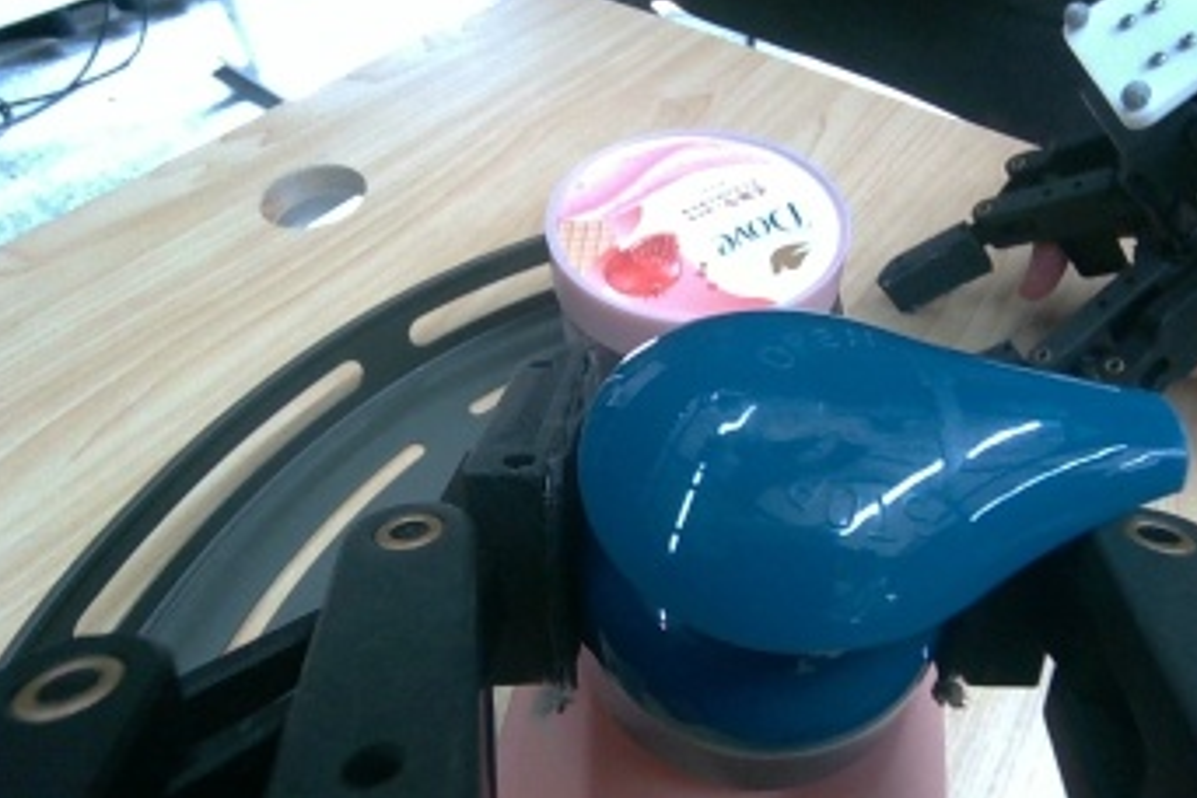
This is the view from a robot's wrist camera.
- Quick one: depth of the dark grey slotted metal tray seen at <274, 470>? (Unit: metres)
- 0.256 metres.
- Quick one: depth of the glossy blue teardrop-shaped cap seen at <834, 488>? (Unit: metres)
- 0.067 metres.
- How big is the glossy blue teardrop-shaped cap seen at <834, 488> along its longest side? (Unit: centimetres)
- 4.6 centimetres.
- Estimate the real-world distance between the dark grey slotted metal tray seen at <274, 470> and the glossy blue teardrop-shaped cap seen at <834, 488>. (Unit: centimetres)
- 24.1 centimetres.
